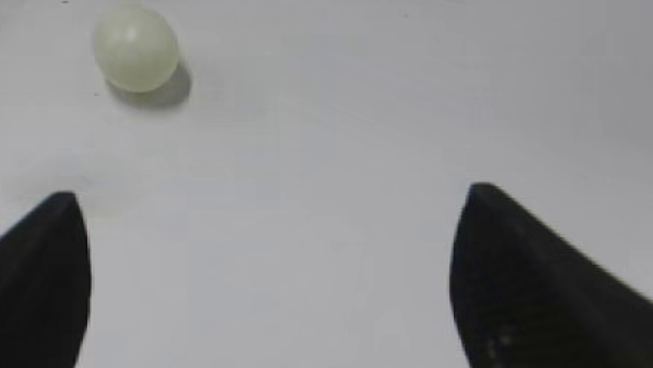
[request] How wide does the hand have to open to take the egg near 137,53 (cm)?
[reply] about 4.5 cm
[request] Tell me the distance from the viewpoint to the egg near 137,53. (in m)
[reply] about 0.380 m
